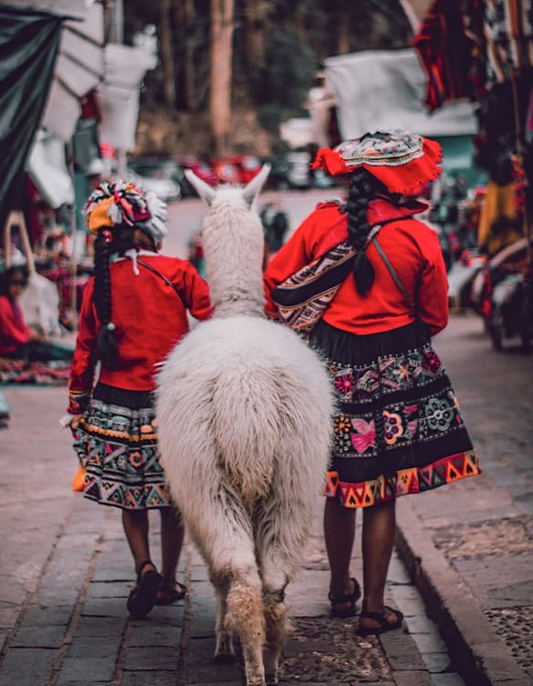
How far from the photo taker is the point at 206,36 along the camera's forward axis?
50.4m

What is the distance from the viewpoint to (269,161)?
155 feet

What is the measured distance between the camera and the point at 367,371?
15.2 ft

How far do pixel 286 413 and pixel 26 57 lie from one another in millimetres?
4284

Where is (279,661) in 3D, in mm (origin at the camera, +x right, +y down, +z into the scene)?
(55, 1325, 4519)

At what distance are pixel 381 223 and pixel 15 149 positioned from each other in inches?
148

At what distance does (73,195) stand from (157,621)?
9914 millimetres

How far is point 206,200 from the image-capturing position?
4851 mm

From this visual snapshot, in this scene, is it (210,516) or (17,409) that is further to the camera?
(17,409)

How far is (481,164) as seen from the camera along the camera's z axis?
10.5 m

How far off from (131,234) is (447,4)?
547 centimetres

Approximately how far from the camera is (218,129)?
155ft

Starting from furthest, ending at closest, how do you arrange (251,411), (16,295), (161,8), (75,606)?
(161,8) > (16,295) > (75,606) > (251,411)

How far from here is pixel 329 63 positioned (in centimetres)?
1411

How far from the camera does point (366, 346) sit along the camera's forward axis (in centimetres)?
464

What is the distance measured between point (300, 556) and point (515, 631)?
0.99m

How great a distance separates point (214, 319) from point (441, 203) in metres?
14.0

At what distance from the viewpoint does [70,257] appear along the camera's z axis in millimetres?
15987

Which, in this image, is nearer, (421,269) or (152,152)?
(421,269)

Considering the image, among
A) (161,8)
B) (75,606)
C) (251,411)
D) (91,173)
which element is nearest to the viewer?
(251,411)

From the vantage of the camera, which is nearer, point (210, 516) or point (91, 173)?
point (210, 516)

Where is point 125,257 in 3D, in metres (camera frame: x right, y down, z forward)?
(-0.65, -0.39, 4.94)

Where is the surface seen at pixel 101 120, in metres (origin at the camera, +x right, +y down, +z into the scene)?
(-2.13, -2.88, 13.84)
